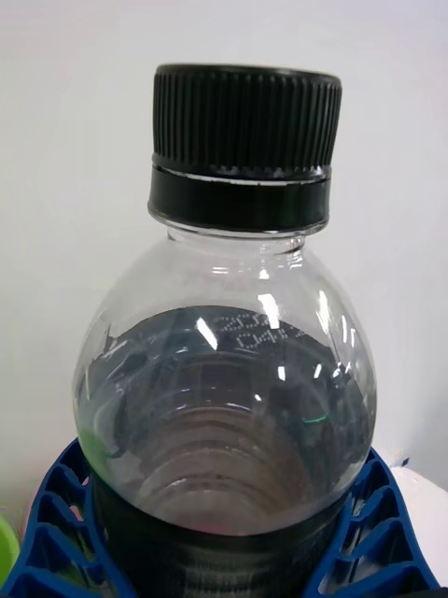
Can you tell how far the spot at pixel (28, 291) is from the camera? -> About 27.3 cm from the camera.
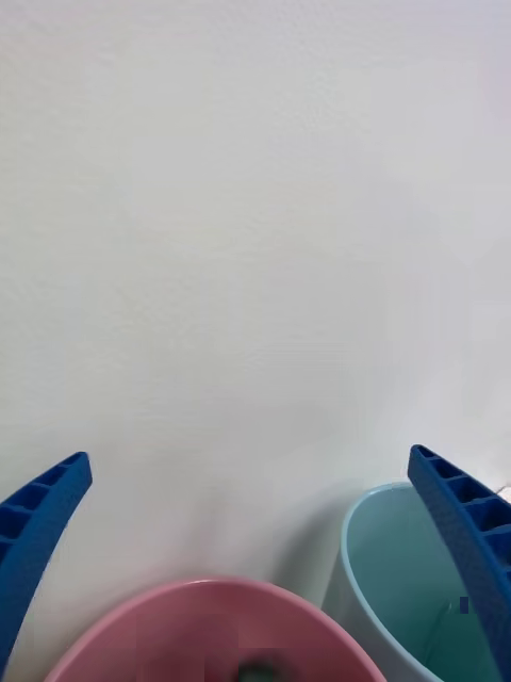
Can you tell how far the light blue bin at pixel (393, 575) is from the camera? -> About 35.2 cm from the camera.
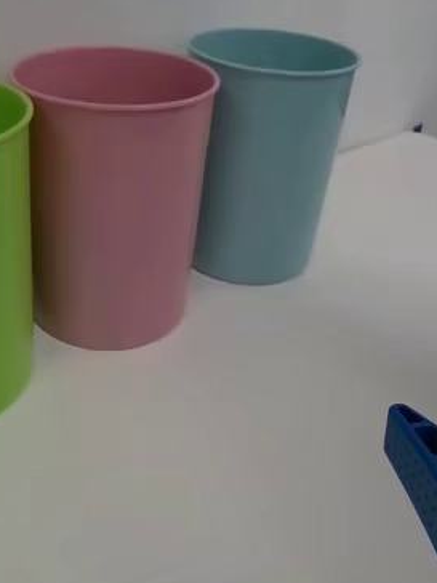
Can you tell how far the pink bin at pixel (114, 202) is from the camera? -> About 46.4 cm from the camera.
